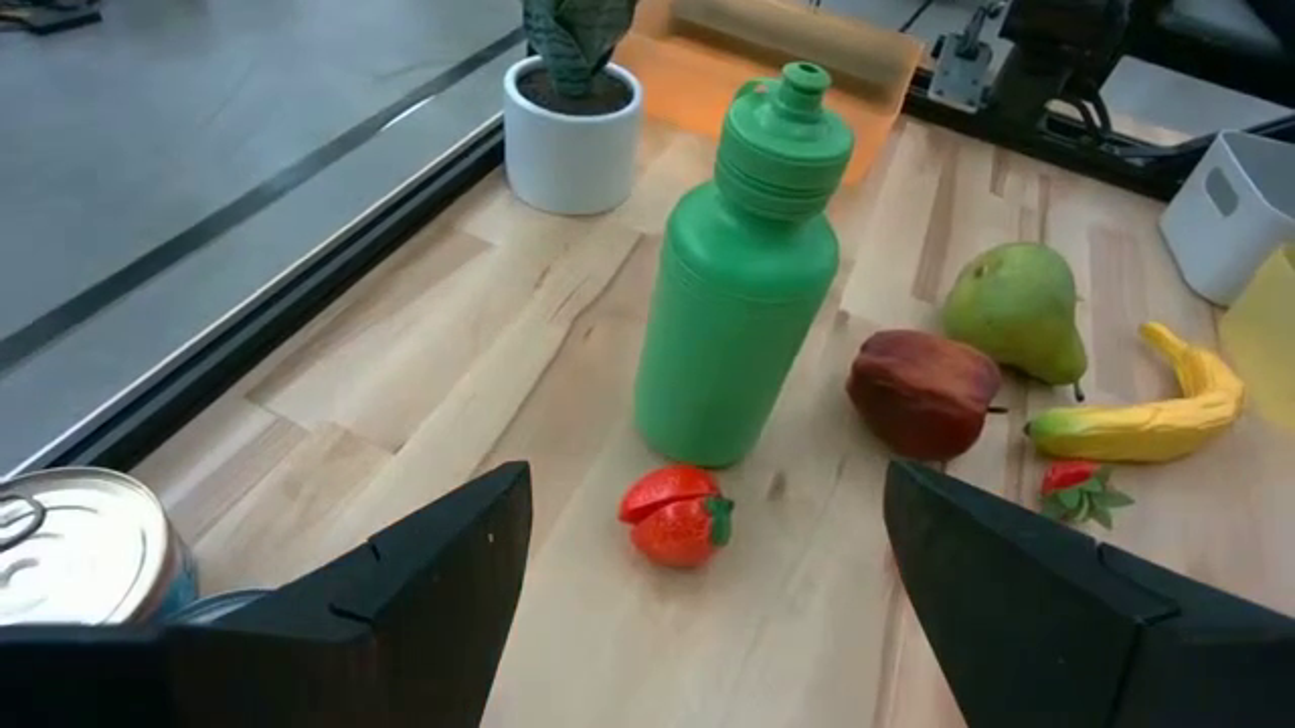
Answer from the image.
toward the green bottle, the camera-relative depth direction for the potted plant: closer
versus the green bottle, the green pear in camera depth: farther
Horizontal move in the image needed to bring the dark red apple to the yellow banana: right.
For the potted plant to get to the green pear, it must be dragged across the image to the right.
